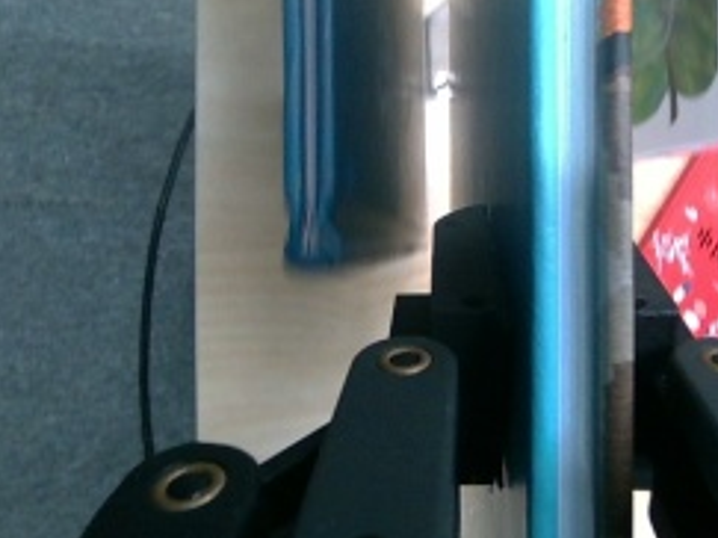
Estimate how far point x=583, y=175 lies from point x=689, y=164 in the physical scene.
A) 10.0 centimeters
B) 43.9 centimeters
C) 4.8 centimeters
D) 21.0 centimeters
B) 43.9 centimeters
whats closer to the camera point x=347, y=492 or point x=689, y=164
A) point x=347, y=492
B) point x=689, y=164
A) point x=347, y=492
Give me the depth of point x=654, y=164.
A) 43.3 centimeters
B) 86.4 centimeters
A) 43.3 centimeters
Range to point x=33, y=54?
A) 92.8 centimeters
B) 187.3 centimeters
C) 378.4 centimeters
D) 764.2 centimeters
A) 92.8 centimeters
Camera distance of point x=25, y=66?
A) 92.5 centimeters
B) 22.9 centimeters
C) 58.1 centimeters
D) 36.5 centimeters
A) 92.5 centimeters
